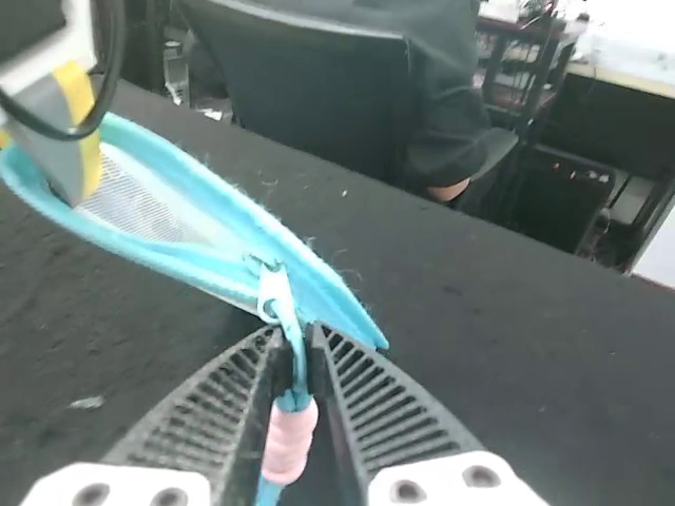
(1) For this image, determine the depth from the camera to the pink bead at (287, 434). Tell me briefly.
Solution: 14.1cm, roughly.
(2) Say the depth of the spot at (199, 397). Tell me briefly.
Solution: Approximately 9.9cm.
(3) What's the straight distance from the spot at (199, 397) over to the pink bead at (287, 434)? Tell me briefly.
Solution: Looks like 5.0cm.
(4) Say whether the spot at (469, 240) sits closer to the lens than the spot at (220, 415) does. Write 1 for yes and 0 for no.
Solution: 0
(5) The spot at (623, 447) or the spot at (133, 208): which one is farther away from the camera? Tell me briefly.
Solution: The spot at (623, 447) is the more distant one.
